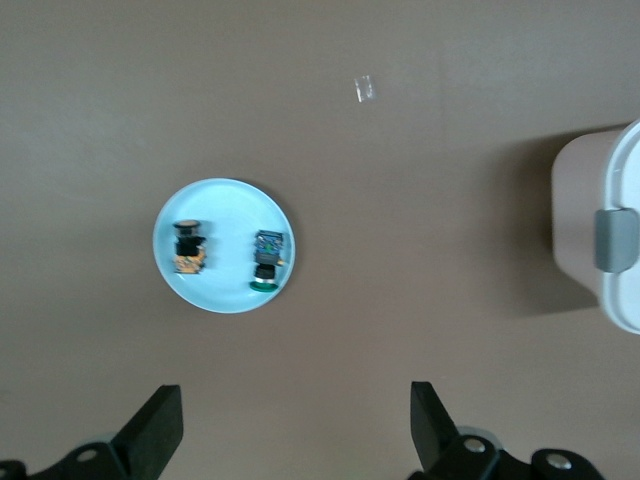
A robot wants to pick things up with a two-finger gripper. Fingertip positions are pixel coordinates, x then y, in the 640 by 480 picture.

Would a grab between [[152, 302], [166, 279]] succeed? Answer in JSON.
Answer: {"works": false, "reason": "misses"}

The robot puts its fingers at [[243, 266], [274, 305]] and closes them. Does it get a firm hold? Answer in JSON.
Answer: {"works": true}

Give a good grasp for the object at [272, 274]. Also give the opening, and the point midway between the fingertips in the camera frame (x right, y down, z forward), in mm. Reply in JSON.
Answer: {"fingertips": [[247, 263], [284, 293]], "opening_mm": 65, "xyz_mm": [-78, 47, 534]}

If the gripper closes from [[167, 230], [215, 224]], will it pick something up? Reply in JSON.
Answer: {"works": true}

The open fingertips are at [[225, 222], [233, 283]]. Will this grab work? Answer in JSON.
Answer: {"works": false, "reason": "misses"}

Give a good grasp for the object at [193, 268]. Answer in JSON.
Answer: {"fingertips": [[171, 245], [215, 246]]}

